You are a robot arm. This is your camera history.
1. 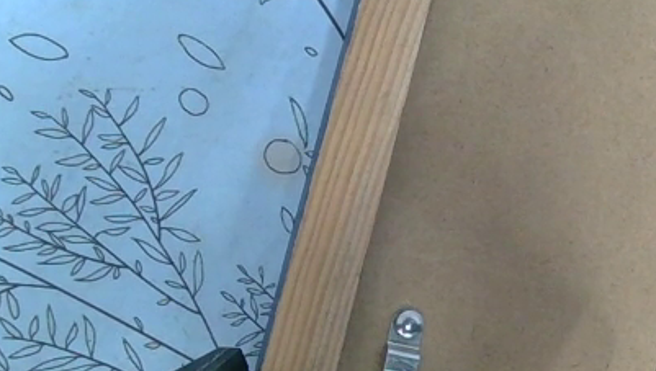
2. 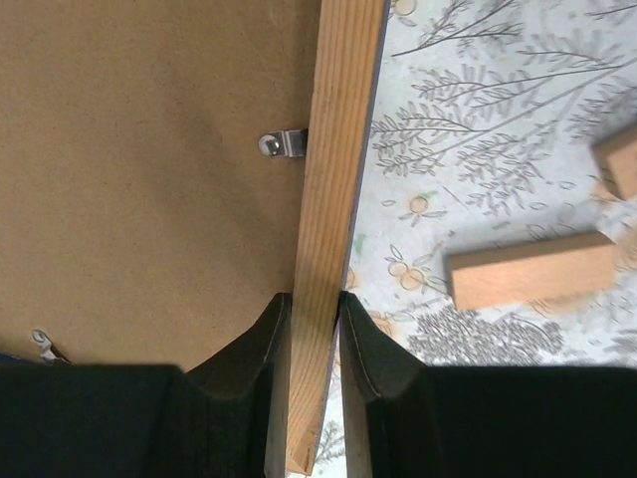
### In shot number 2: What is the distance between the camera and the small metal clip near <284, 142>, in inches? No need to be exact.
6

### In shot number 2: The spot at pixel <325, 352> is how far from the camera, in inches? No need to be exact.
6

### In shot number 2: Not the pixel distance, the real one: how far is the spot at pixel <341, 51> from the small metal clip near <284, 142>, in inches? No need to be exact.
2

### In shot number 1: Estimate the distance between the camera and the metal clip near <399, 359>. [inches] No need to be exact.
6

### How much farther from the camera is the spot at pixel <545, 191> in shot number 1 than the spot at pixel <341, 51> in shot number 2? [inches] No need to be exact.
2

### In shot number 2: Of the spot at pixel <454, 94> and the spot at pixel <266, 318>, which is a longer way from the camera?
spot at pixel <454, 94>

